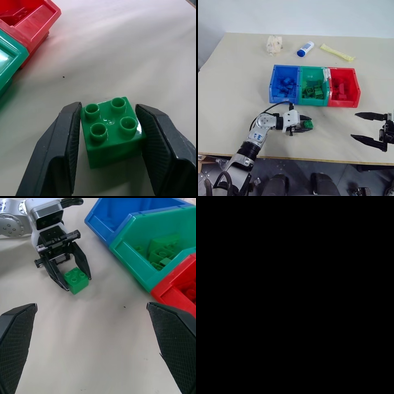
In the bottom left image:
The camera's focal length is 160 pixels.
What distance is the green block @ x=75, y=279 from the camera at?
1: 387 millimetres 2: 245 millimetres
2
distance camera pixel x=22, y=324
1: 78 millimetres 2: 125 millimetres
1
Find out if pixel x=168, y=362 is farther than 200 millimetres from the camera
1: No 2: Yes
1
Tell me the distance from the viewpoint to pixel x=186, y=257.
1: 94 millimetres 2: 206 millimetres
2
